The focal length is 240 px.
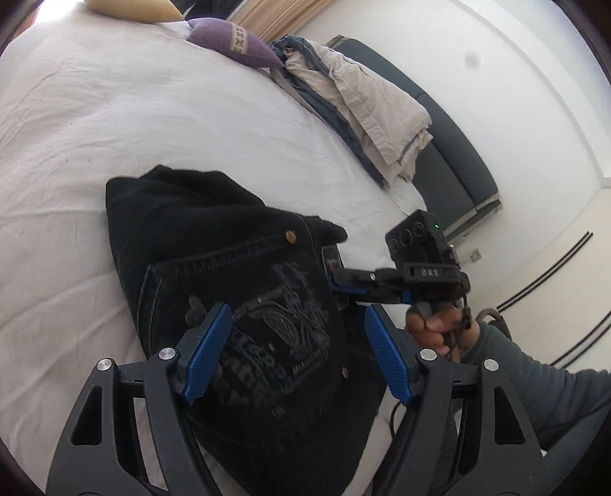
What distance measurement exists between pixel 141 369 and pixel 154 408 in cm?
2.5

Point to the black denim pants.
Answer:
(237, 290)

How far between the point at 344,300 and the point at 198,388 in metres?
0.174

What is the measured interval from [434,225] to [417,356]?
0.619 feet

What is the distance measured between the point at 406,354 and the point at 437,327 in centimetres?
15.3

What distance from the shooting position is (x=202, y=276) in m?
0.126

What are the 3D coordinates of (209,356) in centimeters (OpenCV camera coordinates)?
(-3.4, 4.1, 7.7)

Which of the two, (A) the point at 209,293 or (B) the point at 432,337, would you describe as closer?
(A) the point at 209,293

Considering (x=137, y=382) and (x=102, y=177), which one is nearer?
(x=137, y=382)

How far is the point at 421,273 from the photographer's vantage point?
189mm

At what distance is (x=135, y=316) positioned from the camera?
96 mm

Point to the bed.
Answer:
(114, 113)

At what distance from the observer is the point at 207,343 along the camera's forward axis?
0.079 m

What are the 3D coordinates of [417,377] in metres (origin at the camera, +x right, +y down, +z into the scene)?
(0.039, 0.044, 0.063)

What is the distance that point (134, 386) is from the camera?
0.053 m

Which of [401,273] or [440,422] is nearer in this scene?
[440,422]

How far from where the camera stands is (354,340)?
209 millimetres

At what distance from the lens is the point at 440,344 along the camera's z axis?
0.182 meters

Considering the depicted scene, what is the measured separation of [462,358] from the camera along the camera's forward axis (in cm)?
17.3
